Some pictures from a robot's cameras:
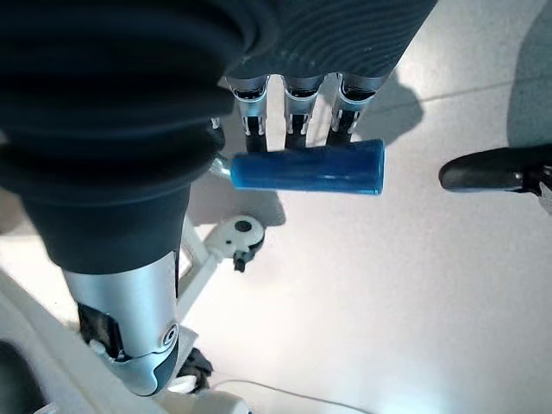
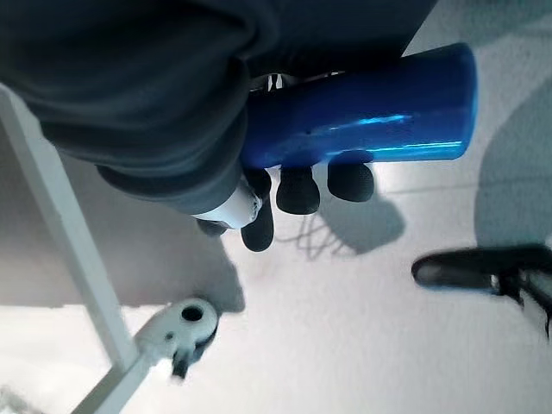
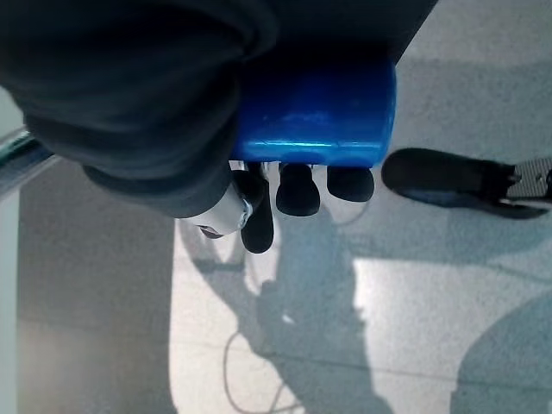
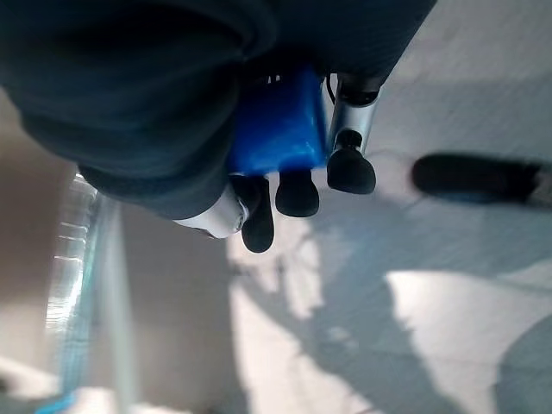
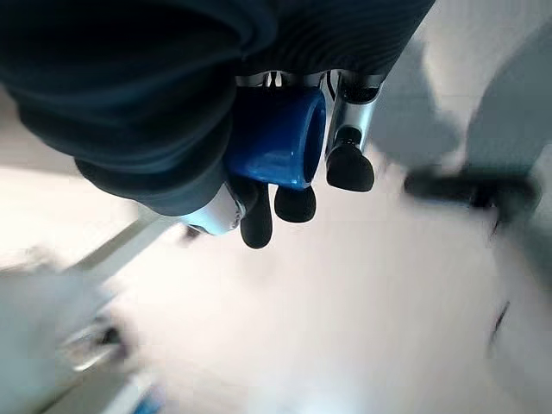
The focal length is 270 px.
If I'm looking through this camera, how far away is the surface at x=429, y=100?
The camera's distance to the surface at x=429, y=100 comes out to 40 cm.
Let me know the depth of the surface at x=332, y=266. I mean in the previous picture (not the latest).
The surface at x=332, y=266 has a depth from the camera of 41 cm.
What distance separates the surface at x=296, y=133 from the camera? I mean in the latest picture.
From the lens, the surface at x=296, y=133 is about 9 cm away.
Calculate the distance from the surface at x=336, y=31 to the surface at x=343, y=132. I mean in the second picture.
A straight line from the surface at x=336, y=31 to the surface at x=343, y=132 would be 4 cm long.
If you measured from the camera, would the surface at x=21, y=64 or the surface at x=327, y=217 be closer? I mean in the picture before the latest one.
Comparing the surface at x=21, y=64 with the surface at x=327, y=217, the nearer to the camera is the surface at x=21, y=64.
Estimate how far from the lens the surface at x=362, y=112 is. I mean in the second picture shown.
Seen from the camera, the surface at x=362, y=112 lies at a depth of 11 cm.
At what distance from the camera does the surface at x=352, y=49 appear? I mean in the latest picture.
The camera sees the surface at x=352, y=49 at a depth of 9 cm.
